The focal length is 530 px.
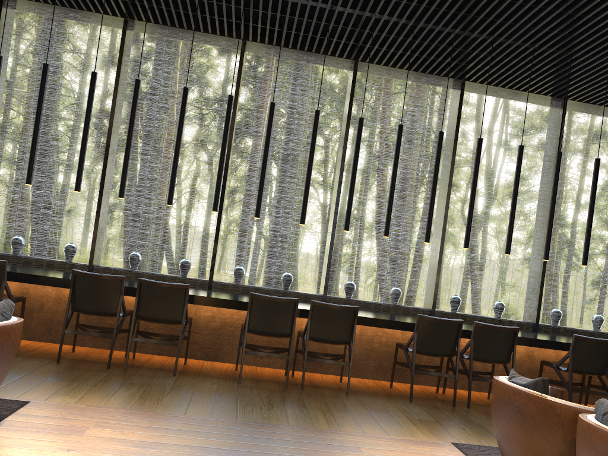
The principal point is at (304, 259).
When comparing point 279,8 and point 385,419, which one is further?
point 279,8

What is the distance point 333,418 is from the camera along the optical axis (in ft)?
13.2

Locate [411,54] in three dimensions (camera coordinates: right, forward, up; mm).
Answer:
(1370, 6682, 2604)

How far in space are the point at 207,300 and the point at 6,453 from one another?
8.98 feet

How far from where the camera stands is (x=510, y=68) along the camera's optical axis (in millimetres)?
6642

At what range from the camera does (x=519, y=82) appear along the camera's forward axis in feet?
23.0

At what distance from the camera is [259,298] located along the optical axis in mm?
4848

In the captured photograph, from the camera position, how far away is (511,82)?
23.0 ft

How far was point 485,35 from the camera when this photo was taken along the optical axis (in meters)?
5.95

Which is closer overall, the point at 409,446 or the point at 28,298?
the point at 409,446

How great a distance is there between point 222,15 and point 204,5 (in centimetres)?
31

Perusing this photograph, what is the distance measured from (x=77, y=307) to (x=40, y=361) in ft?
1.79

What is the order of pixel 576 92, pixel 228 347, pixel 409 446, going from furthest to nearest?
pixel 576 92
pixel 228 347
pixel 409 446

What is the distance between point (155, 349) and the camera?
5503mm

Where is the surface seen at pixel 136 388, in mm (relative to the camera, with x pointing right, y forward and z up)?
(-1317, 4127, -1012)

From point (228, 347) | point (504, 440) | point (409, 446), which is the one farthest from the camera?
point (228, 347)

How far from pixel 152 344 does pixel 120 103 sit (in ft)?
10.5

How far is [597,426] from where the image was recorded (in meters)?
2.28

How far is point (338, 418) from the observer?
404cm

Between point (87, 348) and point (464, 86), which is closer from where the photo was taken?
point (87, 348)

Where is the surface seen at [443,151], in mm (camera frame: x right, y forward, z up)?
(1987, 7470, 1527)

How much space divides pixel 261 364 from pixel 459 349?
2.05 m

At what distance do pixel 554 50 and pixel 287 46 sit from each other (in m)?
3.23
